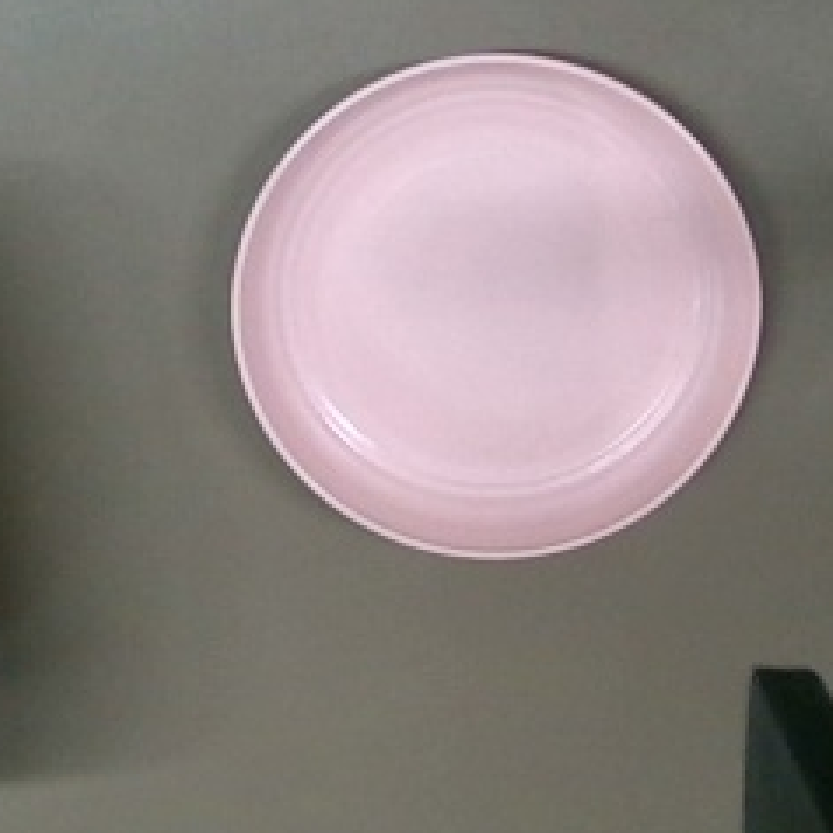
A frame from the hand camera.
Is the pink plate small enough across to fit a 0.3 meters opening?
Yes.

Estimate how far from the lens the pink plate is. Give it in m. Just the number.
0.524

